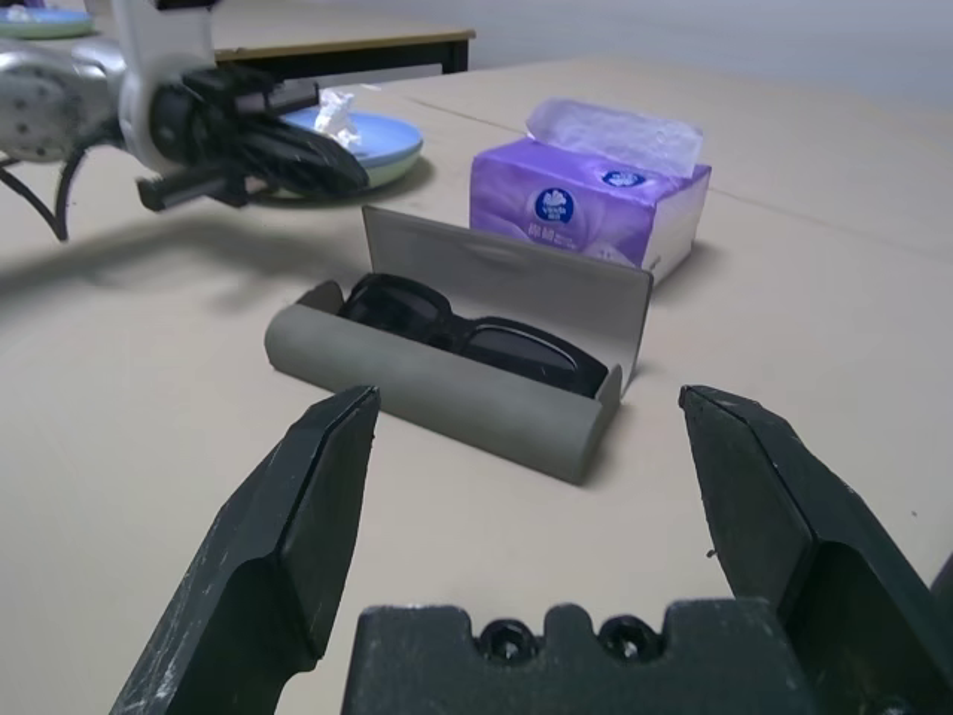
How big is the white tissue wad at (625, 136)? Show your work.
Actual span: about 10.7 cm
Opposite edges: (530, 116), (699, 153)
Span in the image = sqrt((699 - 530)^2 + (153 - 116)^2) = 173 px
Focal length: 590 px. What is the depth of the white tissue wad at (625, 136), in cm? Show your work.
Depth = focal length * actual span / span in the image = 590 * 10.7 / 173 = 36.5 cm
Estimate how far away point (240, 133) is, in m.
0.30
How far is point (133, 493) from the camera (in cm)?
20.8
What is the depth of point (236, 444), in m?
0.23
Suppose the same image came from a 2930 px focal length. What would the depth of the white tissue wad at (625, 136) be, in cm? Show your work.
Depth = focal length * actual span / span in the image = 2930 * 10.7 / 173 = 181.2 cm
